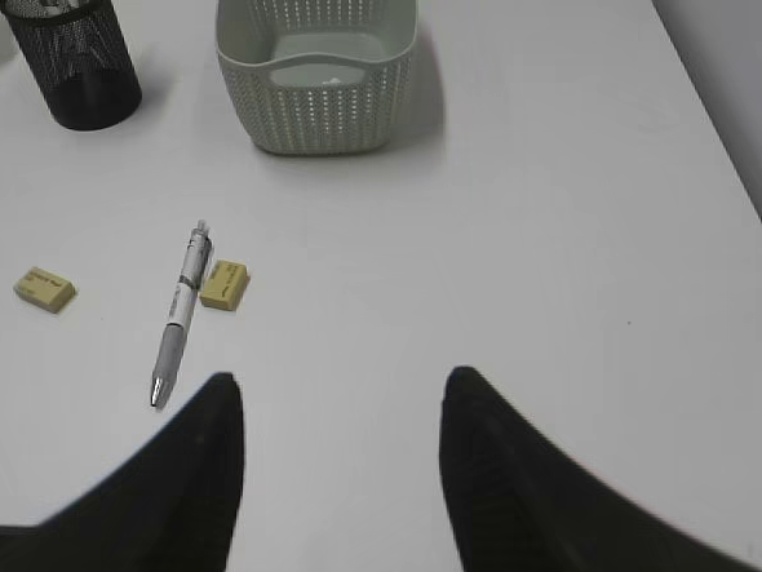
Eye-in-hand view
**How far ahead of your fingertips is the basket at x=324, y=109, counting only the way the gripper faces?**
around 36.3 cm

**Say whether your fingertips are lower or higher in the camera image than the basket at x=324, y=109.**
lower

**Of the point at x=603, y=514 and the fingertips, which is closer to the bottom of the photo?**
the point at x=603, y=514

